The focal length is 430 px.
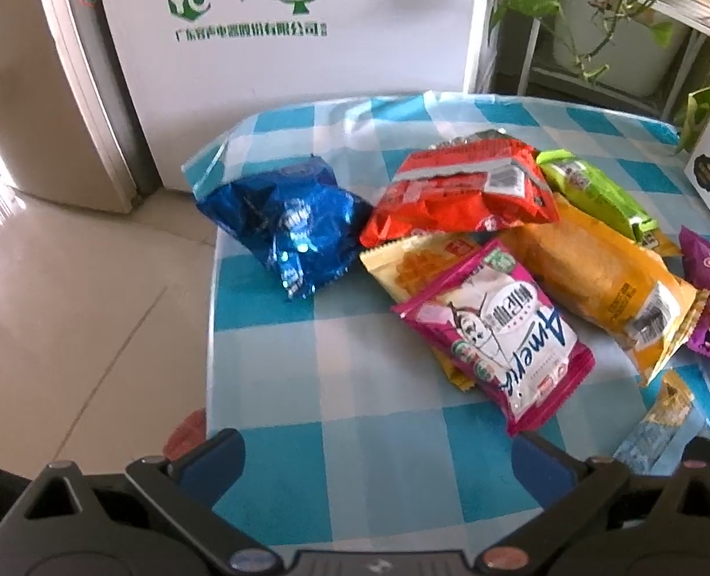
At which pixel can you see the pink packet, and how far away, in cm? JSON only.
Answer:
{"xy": [494, 332], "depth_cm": 18.7}

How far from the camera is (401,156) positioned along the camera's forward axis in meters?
0.324

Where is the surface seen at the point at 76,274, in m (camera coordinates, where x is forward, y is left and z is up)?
(0.652, 0.495, 0.037)

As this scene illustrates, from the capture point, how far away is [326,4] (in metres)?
0.376

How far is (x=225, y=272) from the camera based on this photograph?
0.810ft

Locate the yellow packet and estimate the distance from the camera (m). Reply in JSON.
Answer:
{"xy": [419, 262], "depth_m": 0.220}

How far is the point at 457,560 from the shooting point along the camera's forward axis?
0.182ft

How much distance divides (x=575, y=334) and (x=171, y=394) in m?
0.487

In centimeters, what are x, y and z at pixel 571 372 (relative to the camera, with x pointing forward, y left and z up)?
(18.6, -10.5, -3.9)

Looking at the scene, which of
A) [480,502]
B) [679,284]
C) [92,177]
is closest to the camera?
[480,502]

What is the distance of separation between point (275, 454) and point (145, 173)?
0.713 meters

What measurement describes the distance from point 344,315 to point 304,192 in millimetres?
66

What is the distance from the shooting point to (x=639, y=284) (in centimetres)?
17.6

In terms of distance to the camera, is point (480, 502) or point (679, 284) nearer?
point (480, 502)

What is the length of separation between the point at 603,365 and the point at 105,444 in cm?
55.8

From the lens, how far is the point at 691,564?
0.133 ft

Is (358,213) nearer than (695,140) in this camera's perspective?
Yes

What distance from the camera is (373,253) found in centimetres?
22.0

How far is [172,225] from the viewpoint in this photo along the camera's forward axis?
2.308ft
